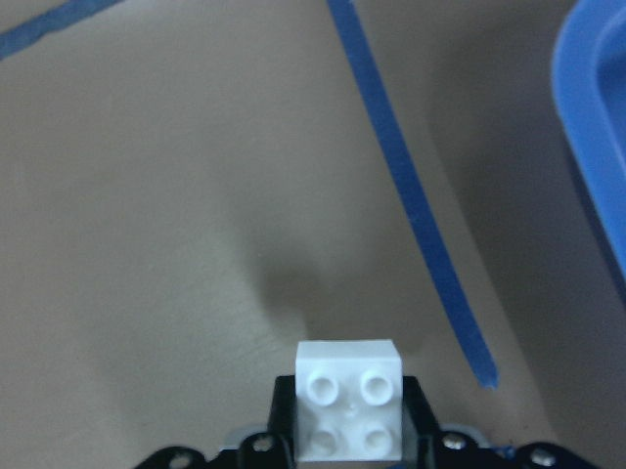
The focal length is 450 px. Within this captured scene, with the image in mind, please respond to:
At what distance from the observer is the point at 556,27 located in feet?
0.609

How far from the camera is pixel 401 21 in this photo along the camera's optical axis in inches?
7.49

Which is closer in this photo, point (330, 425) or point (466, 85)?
point (330, 425)

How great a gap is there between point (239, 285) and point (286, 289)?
0.069 ft

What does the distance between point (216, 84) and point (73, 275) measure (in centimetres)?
10.8

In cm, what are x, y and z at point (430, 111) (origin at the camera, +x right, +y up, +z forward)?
(4.9, 5.3, 19.1)

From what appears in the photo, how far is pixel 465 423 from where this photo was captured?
0.200 m

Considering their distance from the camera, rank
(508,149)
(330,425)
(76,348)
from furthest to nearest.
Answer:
(76,348) > (508,149) > (330,425)

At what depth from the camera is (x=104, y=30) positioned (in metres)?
0.200

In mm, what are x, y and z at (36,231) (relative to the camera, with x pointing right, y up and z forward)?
(-128, 2, 207)

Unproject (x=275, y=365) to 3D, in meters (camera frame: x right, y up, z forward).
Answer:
(-0.018, -0.059, 0.205)

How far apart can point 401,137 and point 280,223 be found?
6.4 centimetres

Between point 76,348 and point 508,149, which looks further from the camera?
point 76,348

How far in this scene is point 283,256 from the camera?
200 mm

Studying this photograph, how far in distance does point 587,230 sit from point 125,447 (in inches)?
8.95

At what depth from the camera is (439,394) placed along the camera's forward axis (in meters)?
0.200

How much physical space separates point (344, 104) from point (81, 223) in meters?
0.130

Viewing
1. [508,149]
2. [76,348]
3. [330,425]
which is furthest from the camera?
[76,348]

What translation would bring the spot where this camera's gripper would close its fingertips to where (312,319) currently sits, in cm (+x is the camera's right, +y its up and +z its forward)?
(-1.4, 2.1, 4.1)

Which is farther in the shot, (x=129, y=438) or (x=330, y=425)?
(x=129, y=438)

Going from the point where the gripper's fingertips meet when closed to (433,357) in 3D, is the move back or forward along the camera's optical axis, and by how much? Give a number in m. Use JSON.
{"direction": "forward", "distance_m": 0.038}

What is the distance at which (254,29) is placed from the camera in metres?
0.195

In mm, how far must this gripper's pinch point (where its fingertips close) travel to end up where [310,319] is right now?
49

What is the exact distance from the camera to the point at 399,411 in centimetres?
14.0

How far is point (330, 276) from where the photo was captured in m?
0.199

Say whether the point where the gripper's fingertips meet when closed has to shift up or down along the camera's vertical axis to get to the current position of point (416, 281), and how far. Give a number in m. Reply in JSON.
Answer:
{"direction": "up", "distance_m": 0.038}

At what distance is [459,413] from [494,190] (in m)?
0.099
